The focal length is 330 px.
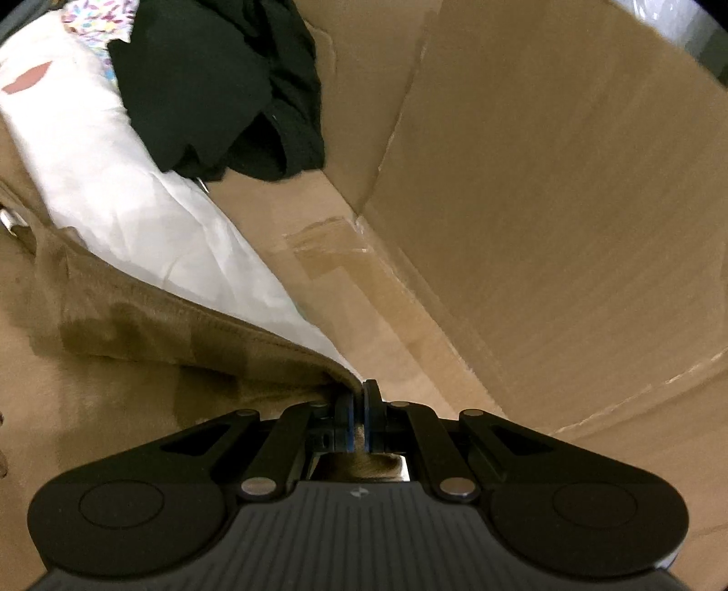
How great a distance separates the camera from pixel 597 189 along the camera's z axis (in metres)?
0.106

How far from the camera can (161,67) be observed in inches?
6.86

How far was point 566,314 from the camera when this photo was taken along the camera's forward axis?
139 mm

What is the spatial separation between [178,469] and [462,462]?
0.192 feet

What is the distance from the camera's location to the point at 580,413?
0.144 metres

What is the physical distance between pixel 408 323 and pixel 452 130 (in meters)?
0.120

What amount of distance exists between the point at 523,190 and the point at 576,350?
80 millimetres

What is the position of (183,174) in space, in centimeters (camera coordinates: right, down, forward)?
(-12.5, -9.6, 20.5)

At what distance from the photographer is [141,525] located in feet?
0.126

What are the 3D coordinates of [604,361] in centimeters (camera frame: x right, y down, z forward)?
(11.4, 2.4, 12.7)

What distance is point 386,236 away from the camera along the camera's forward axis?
231 mm

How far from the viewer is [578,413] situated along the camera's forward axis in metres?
0.146

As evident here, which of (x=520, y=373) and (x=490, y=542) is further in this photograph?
(x=520, y=373)

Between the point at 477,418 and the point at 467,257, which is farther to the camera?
the point at 467,257

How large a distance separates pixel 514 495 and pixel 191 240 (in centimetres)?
19.2

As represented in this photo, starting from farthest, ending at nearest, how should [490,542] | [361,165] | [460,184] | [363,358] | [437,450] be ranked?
[361,165] → [363,358] → [460,184] → [437,450] → [490,542]

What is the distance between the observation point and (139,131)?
0.184m

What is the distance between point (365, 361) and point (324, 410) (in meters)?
0.097

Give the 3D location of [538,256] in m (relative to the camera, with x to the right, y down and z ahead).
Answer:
(0.084, -0.025, 0.143)

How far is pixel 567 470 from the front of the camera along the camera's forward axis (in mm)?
55

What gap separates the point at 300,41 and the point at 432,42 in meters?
0.129

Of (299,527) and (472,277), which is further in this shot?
(472,277)

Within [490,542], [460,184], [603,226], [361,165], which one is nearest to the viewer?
[490,542]
